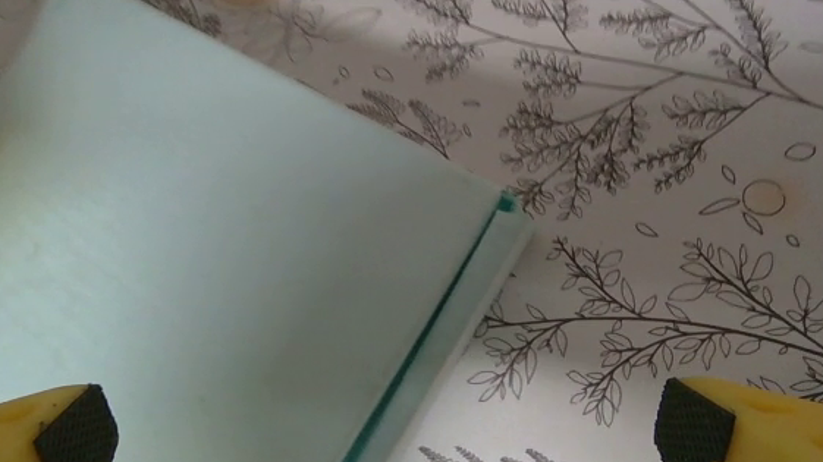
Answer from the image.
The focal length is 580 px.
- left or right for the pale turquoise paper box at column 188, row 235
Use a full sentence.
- From the hand's current position, the pale turquoise paper box at column 188, row 235 is to the left.
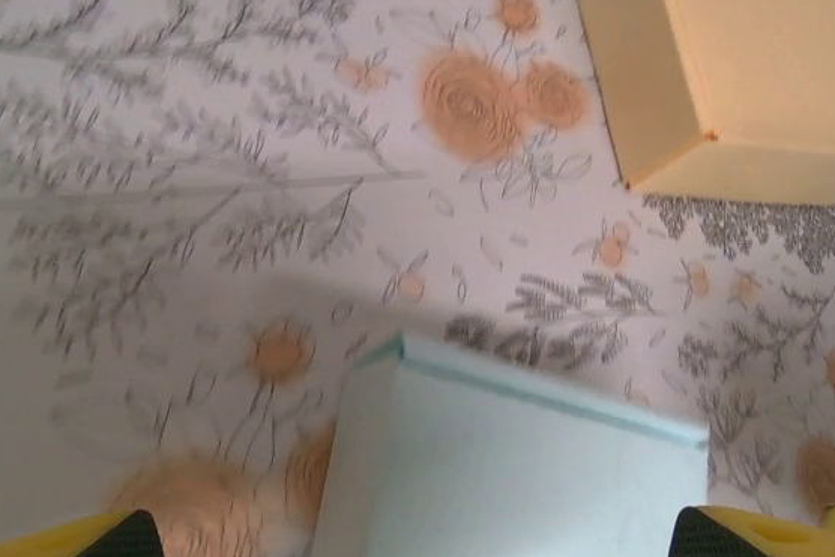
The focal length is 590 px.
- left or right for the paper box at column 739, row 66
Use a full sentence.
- From the hand's current position, the paper box at column 739, row 66 is to the right.
